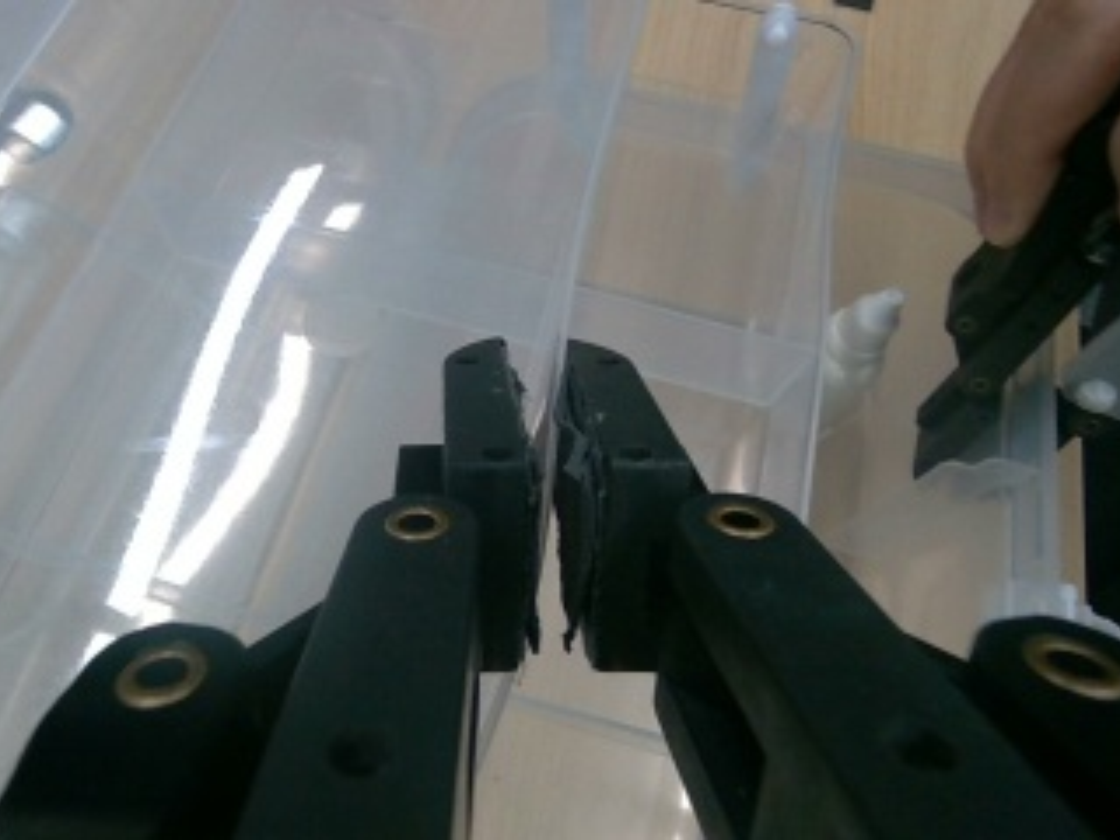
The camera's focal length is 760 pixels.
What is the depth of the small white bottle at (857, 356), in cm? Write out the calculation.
Real size ≈ 1.9 cm
Opposite edges: (827, 345), (879, 365)
Size in the image = √((879 - 827)² + (365 - 345)²) = 56 px
Depth = focal length × real size / size in the image = 760 × 1.9 / 56 = 25.8 cm
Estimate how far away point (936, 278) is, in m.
0.347
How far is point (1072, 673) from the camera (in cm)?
5.8
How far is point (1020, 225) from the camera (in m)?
0.184
